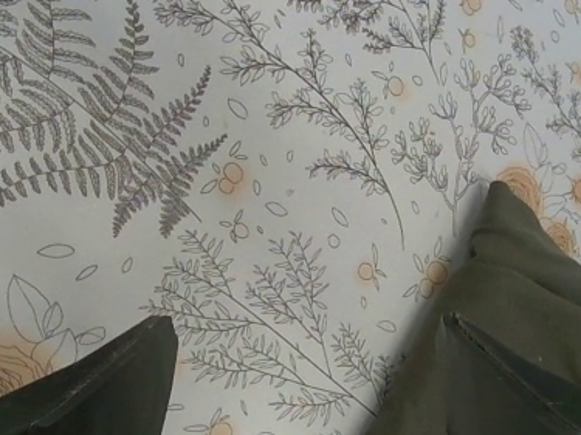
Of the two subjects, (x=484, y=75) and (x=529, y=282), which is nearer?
(x=529, y=282)

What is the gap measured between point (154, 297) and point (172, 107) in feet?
0.248

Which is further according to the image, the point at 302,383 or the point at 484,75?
the point at 484,75

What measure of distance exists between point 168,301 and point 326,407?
0.293 ft

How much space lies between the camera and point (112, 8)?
23.6 cm

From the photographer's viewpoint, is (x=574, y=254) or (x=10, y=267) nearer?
(x=10, y=267)

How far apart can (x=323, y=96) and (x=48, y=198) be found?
0.406 feet

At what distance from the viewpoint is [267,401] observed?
0.260 meters

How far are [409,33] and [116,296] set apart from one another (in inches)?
7.21

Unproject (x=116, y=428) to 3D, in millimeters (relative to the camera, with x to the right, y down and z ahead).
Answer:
(-30, 37, 106)

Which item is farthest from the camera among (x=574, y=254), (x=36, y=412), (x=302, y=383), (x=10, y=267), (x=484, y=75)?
(x=574, y=254)

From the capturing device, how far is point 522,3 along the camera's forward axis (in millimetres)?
330

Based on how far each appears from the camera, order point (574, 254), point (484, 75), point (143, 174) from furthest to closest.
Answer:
point (574, 254) → point (484, 75) → point (143, 174)

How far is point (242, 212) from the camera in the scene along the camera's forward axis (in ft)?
0.844

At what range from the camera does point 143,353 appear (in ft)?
0.401

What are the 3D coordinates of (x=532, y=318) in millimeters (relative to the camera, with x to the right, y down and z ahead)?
(115, 48, 282)

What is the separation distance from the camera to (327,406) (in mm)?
273

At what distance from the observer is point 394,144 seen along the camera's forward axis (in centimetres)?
29.1

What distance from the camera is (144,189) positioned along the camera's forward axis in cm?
24.0

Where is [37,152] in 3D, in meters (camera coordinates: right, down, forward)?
(-0.091, -0.023, 0.223)

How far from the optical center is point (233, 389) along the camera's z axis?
25.4 centimetres

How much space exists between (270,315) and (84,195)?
0.296ft

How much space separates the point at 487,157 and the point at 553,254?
2.38 inches
